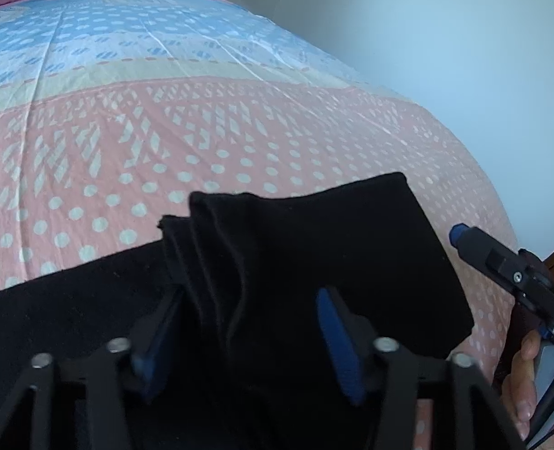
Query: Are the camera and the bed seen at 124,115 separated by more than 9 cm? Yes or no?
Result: Yes.
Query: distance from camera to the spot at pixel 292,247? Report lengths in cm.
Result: 12.2 cm.
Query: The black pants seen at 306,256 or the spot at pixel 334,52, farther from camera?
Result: The spot at pixel 334,52.
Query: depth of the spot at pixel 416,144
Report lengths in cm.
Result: 38.3 cm.
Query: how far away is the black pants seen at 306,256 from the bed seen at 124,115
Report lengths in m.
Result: 0.199 m.
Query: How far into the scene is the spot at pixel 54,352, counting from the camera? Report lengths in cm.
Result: 7.9 cm.
